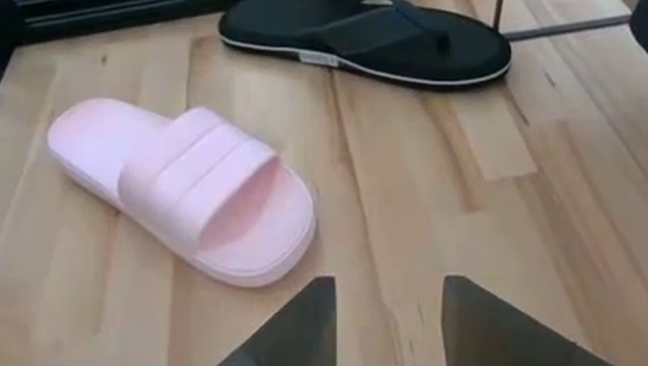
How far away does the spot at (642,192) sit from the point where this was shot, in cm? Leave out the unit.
37.9
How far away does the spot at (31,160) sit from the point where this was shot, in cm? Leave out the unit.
48.6
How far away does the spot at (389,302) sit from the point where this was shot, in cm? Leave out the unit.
34.6
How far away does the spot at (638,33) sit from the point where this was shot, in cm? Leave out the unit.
23.7
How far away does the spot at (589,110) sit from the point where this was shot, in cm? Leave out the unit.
44.1
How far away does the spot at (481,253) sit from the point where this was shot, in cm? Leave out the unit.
36.2
